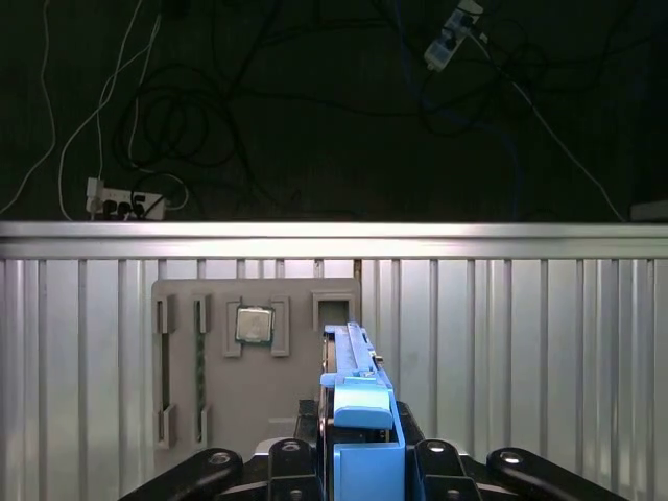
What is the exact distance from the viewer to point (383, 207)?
125.1 cm

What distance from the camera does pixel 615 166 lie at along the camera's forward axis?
1.287 m

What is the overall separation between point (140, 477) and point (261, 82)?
43.57 inches

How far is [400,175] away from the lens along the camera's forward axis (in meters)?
1.253

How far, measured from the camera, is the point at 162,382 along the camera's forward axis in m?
0.394

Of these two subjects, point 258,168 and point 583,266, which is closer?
point 583,266

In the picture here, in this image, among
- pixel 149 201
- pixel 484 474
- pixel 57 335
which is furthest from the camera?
pixel 149 201

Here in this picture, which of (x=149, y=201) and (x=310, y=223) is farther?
(x=149, y=201)

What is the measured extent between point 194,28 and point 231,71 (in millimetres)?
169

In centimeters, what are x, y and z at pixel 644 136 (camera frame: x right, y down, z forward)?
(98.4, -37.9, 129.3)

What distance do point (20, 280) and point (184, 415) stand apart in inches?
8.43

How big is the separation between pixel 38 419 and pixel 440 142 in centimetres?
116.9

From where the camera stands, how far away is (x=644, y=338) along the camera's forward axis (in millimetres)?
440

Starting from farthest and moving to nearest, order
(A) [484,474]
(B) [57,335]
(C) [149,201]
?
(C) [149,201], (B) [57,335], (A) [484,474]

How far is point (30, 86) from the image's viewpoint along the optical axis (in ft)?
4.046

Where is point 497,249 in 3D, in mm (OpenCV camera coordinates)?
(171, -6, 432)

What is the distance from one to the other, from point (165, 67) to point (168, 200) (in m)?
0.402

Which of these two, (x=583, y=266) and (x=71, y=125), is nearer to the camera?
(x=583, y=266)

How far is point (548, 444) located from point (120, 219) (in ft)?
3.947

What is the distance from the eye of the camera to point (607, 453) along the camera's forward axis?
438mm

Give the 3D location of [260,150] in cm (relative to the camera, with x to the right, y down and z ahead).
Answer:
(-22.1, -31.5, 123.7)

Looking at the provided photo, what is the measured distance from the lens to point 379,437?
0.124 m

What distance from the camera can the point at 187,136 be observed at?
4.046 ft
